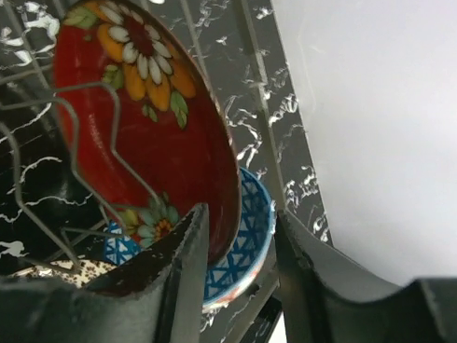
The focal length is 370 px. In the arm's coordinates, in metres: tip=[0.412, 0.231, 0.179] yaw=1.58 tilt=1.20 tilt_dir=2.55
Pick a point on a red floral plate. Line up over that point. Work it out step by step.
Red floral plate: pixel (173, 139)
Spot straight below the gripper: (38, 199)
Gap right in the image ≈ 0.013 m
Gap up in the image ≈ 0.035 m
Image right, in the arm's axes = (cos(yaw), sin(yaw)) = (cos(1.58), sin(1.58)) = (-0.009, 1.000)
Image up, in the arm's axes = (-sin(yaw), cos(yaw)) = (-1.000, -0.009)
Move = gap right × image right + gap up × image up = 0.013 × (-0.009, 1.000) + 0.035 × (-1.000, -0.009) = (-0.035, 0.013) m
Target = tip + move = (0.412, 0.231) + (-0.035, 0.013) = (0.377, 0.244) m
Length of the move = √((-0.035)² + 0.013²) = 0.037 m
Lined up before moving (within 0.02 m)? 0.037 ≥ 0.02, so no
